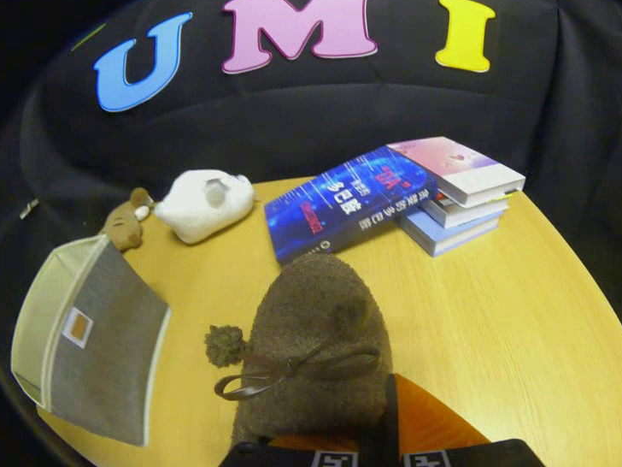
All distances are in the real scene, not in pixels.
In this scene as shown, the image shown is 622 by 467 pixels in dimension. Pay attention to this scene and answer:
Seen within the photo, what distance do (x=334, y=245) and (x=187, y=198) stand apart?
0.936ft

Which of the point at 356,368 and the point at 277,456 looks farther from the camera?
the point at 356,368

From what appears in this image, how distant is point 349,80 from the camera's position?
58.1cm

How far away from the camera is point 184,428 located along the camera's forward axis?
233 mm

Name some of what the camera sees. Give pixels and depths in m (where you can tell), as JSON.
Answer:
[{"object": "brown fuzzy shoe", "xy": [315, 333], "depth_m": 0.125}, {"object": "grey storage box", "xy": [102, 349]}, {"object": "desk", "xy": [512, 333], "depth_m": 0.255}]

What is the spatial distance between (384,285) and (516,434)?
27.7 centimetres

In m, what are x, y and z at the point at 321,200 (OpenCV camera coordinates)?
(0.016, -0.061, 0.454)

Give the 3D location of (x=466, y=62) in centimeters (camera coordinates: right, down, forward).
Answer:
(34.4, -53.0, 51.0)

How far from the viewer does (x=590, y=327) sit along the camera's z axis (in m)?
0.214

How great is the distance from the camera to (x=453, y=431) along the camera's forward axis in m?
0.066

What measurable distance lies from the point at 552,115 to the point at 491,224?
0.578 metres

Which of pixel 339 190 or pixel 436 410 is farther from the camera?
pixel 339 190

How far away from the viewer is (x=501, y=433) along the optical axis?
0.523 feet

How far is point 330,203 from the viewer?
43.9 cm

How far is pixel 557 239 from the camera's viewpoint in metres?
0.368

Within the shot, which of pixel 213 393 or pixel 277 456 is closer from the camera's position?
pixel 277 456

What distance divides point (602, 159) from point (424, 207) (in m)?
0.610

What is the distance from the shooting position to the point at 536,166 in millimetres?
693
